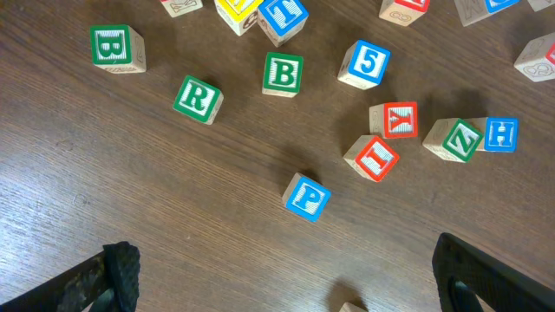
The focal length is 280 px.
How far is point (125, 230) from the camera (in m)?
0.260
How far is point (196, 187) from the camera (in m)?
0.262
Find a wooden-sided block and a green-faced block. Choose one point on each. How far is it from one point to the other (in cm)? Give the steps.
Wooden-sided block: pixel (199, 99), depth ~ 22.7 cm
Green-faced block: pixel (284, 64), depth ~ 23.0 cm
Difference in the image plane ~ 7.4 cm
Depth difference = 23.0 - 22.7 = 0.3 cm
Straight-line distance = sqrt(difference in the image plane**2 + depth difference**2) = sqrt(7.4**2 + 0.3**2) = 7.4 cm
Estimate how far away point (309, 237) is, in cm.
27.5
